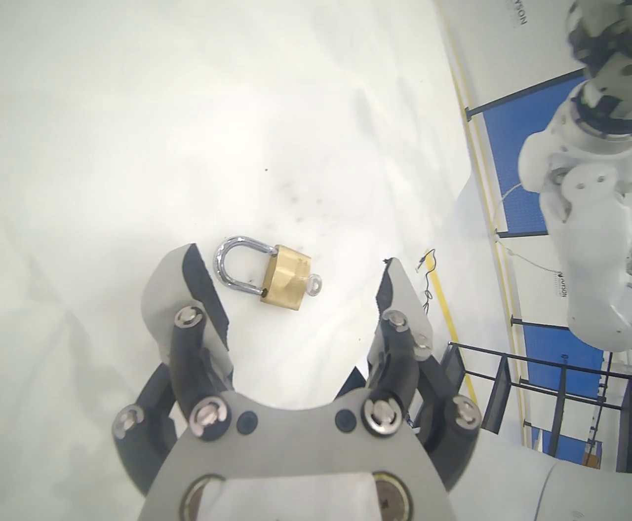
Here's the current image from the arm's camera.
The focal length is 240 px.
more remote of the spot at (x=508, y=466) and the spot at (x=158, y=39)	the spot at (x=508, y=466)
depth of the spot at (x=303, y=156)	8.2 in
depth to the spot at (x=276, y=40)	7.5 in
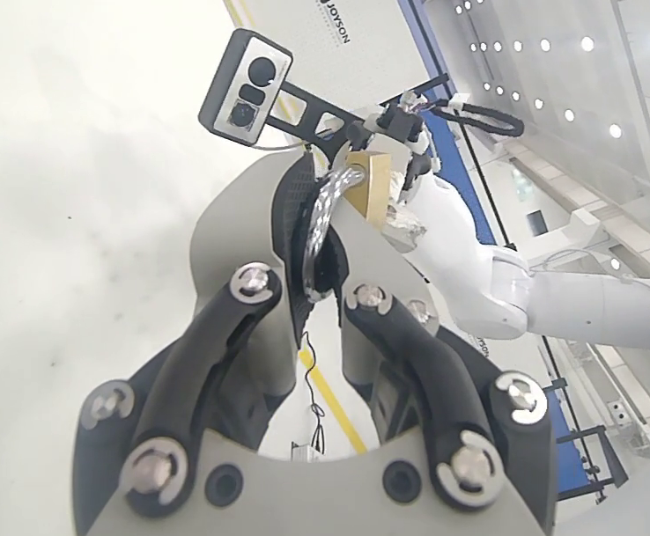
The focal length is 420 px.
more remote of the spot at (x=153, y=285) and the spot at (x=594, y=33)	the spot at (x=594, y=33)
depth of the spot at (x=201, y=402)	3.0 in
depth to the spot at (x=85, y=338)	9.9 in
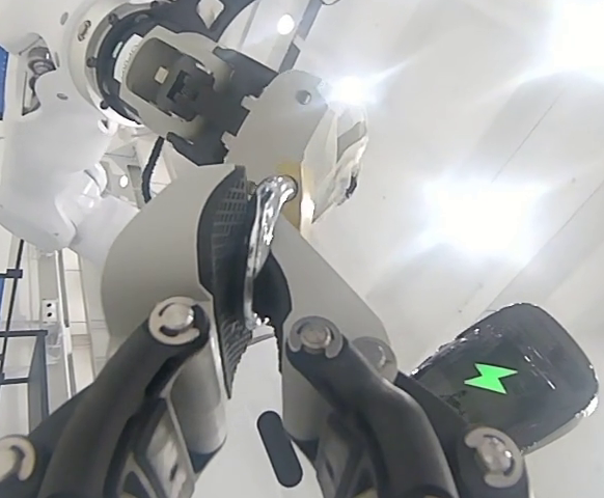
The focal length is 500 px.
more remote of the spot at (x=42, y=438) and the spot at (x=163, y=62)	the spot at (x=163, y=62)
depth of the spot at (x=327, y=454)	3.7 in
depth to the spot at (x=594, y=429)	133.9 in
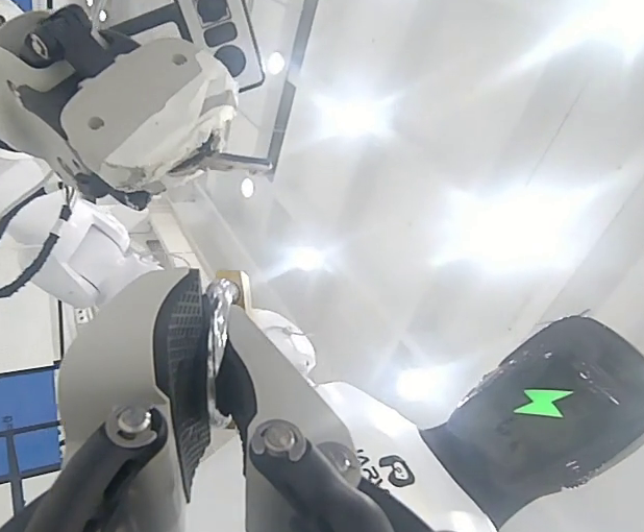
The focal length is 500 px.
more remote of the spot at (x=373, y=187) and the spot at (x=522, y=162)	the spot at (x=373, y=187)
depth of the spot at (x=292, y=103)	225.6 in
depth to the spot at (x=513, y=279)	161.8 in
